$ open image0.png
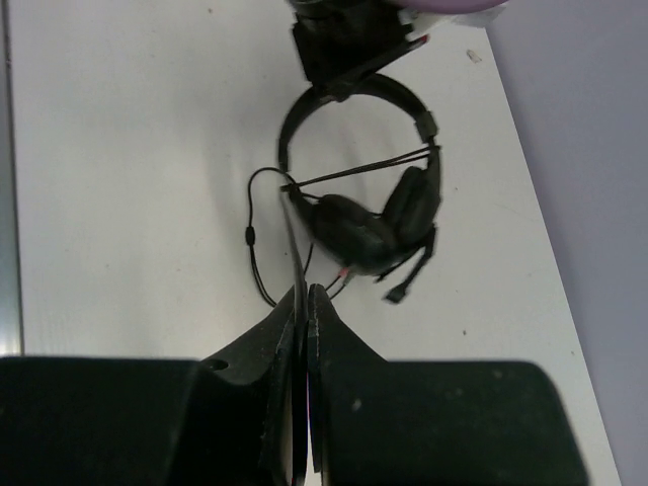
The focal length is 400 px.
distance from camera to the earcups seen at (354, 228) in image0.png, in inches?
13.5
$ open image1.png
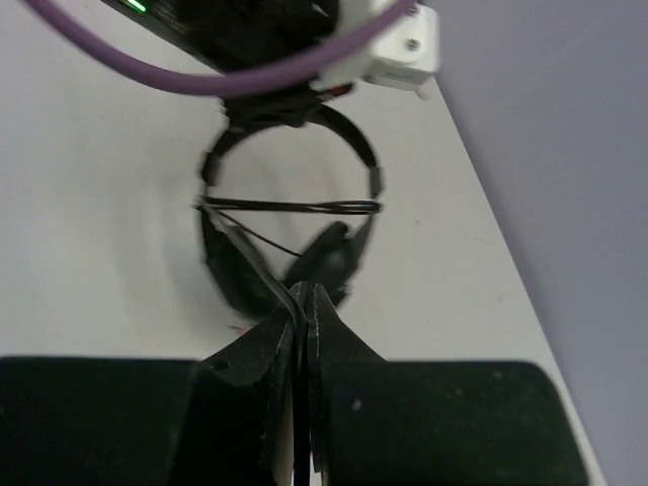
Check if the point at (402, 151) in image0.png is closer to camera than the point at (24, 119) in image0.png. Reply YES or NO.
NO
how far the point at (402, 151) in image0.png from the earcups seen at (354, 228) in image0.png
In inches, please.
10.4
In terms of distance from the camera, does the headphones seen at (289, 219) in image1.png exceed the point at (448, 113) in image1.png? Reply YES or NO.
NO
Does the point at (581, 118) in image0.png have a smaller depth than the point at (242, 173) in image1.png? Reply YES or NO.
NO
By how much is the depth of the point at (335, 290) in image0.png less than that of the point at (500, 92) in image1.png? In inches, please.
6.0
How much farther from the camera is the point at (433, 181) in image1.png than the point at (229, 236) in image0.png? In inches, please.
7.8
